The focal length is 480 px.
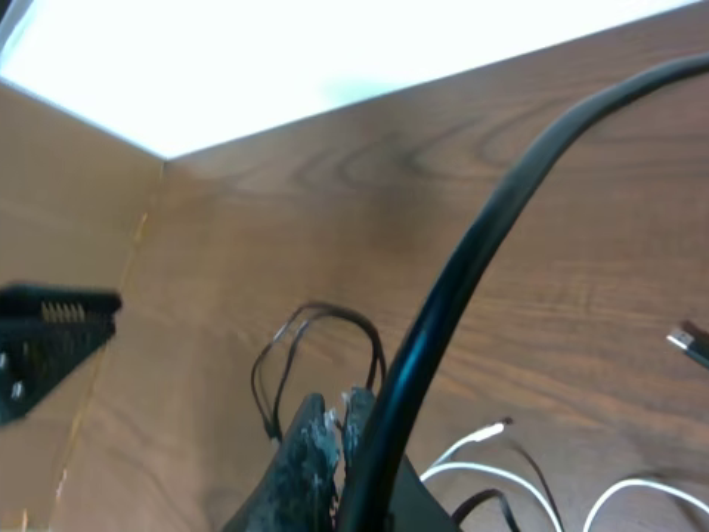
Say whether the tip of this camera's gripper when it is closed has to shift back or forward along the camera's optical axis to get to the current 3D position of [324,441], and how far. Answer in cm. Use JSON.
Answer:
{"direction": "back", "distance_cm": 2.3}

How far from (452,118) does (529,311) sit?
0.24 metres

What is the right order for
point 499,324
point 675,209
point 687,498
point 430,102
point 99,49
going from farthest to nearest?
1. point 99,49
2. point 430,102
3. point 499,324
4. point 675,209
5. point 687,498

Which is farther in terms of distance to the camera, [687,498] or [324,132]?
[324,132]

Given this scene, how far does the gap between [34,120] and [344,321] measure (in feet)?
2.48

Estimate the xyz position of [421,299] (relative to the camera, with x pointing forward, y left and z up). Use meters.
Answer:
(0.498, -0.068, -0.034)

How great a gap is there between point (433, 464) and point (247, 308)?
363 millimetres

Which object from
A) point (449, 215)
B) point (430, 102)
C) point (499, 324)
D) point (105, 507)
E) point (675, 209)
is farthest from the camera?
point (105, 507)

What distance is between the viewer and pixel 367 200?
0.60 metres

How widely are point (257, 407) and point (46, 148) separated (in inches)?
26.97

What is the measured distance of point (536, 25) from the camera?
467 mm

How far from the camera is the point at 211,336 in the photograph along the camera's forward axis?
2.400 ft

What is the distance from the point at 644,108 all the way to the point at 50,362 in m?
0.49

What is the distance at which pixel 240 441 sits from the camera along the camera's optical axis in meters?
0.62

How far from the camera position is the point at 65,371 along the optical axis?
11.69 inches

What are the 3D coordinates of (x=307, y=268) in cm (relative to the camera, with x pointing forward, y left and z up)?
(63.0, 6.2, -0.3)

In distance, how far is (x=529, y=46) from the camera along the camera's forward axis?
0.49 m

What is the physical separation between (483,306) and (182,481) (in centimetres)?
50.7

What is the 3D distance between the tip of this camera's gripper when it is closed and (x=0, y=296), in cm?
32.8

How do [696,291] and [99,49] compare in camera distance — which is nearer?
[696,291]

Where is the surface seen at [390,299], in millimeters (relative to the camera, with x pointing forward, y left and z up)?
(524, -38, -36)

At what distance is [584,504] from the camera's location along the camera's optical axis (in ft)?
1.15

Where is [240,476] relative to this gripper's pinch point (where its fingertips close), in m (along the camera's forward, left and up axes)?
(0.502, 0.139, -0.231)

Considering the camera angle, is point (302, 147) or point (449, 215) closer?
point (449, 215)

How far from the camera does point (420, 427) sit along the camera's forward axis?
45.4cm

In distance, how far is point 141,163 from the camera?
40.63 inches

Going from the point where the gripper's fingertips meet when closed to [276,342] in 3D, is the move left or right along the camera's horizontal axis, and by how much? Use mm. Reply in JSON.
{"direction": "left", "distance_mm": 97}
